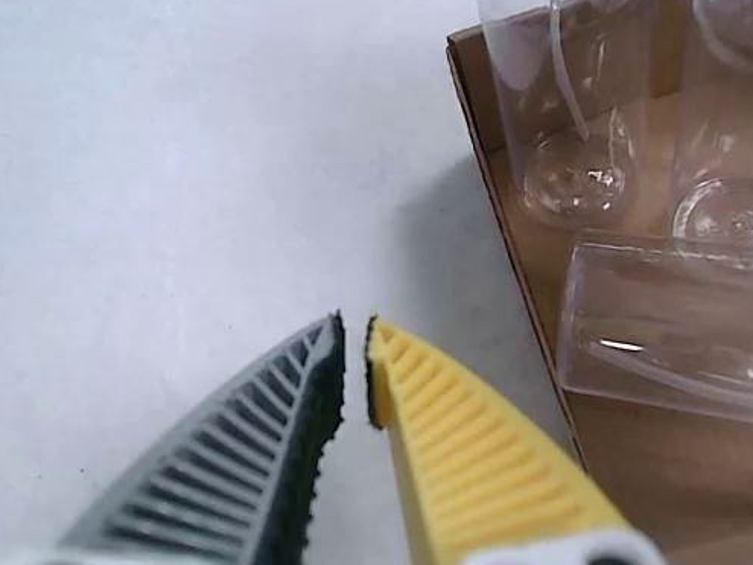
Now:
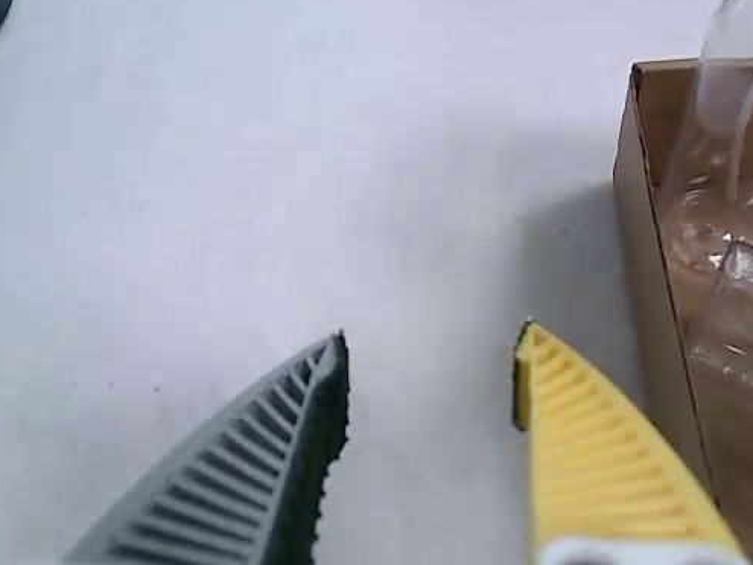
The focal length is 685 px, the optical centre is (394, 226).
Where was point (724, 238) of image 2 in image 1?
[584, 179]
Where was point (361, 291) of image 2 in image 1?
[262, 319]
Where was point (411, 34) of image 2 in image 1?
[271, 52]
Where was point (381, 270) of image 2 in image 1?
[278, 293]
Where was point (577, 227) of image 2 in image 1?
[457, 202]
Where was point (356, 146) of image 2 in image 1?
[236, 177]
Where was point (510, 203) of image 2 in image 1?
[391, 195]
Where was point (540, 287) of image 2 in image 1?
[431, 269]
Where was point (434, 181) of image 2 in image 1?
[315, 193]
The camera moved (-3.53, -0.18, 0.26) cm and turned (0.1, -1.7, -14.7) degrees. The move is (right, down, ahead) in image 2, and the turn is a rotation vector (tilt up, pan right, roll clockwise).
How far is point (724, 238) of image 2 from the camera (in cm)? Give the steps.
Same point in image 1: (584, 179)
Lens distortion: small
Without the rotation = (584, 179) rotated by (-0.1, 1.7, 14.7) degrees = (611, 233)
Disparity in x = 611 - 724 = -113 px
Pixels from centre = 611 - 394 = 217 px
Depth = (focal length * move right - pixels from centre * move ahead) / disparity = (685 * (-3.53) - 217 * 0.26) / (-113) = (-2418.05 - 56.42) / (-113) = -2474.47 / (-113) = 21.9 cm
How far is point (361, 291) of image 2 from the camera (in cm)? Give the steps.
Same point in image 1: (262, 319)
Lens distortion: small
Without the rotation = (262, 319) rotated by (-0.1, 1.7, 14.7) degrees = (263, 286)
Disparity in x = 263 - 361 = -98 px
Pixels from centre = 263 - 394 = -131 px
Depth = (focal length * move right - pixels from centre * move ahead) / disparity = (685 * (-3.53) - (-131) * 0.26) / (-98) = (-2418.05 - (-34.06)) / (-98) = -2383.99 / (-98) = 24.3 cm
